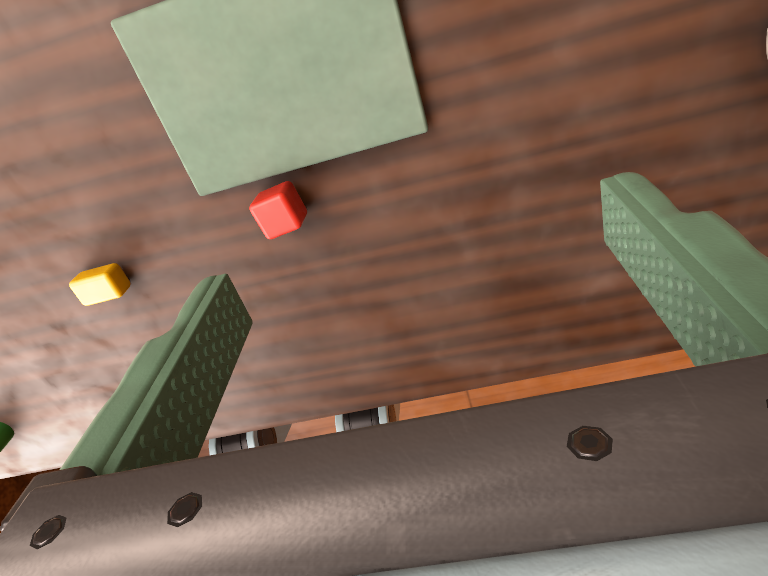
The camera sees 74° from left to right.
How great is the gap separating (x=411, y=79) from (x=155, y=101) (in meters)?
0.13

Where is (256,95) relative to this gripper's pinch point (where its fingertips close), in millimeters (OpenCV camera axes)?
(-70, -85, 97)

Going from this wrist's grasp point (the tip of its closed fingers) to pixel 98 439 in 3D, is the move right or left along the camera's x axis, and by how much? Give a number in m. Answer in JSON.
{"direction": "left", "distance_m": 0.066}

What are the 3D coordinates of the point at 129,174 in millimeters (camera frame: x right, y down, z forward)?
(-140, -62, 279)

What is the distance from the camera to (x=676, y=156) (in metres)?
0.27

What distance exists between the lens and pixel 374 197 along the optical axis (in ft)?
0.93

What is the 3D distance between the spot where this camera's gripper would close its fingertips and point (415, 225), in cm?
14.2

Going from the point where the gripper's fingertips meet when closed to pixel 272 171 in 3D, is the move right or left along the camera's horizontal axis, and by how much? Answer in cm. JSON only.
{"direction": "left", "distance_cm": 6.7}

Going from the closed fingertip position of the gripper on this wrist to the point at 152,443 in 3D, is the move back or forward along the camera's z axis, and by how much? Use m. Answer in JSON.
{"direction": "back", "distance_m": 0.045}

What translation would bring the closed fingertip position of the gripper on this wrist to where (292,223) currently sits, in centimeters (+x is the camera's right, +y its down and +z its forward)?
(-5.6, -2.5, 11.6)

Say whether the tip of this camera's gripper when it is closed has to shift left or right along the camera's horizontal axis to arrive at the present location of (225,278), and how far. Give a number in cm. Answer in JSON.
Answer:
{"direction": "left", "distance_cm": 5.6}

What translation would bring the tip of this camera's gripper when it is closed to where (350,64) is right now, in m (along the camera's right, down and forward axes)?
(-0.024, -0.097, 0.088)

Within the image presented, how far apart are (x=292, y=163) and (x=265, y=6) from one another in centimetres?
7.3

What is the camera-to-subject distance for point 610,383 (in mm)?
63

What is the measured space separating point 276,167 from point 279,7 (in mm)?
75

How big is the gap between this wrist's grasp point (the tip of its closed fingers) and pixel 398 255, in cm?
15.0

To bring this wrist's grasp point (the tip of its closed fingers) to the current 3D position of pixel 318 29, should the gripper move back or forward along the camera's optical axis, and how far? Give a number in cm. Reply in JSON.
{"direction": "forward", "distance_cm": 8.1}

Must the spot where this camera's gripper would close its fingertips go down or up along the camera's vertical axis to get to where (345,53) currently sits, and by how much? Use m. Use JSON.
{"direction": "up", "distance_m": 0.101}

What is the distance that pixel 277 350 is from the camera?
1.129ft

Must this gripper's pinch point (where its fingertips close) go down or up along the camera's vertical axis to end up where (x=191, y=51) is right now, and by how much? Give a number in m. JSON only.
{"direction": "up", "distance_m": 0.102}
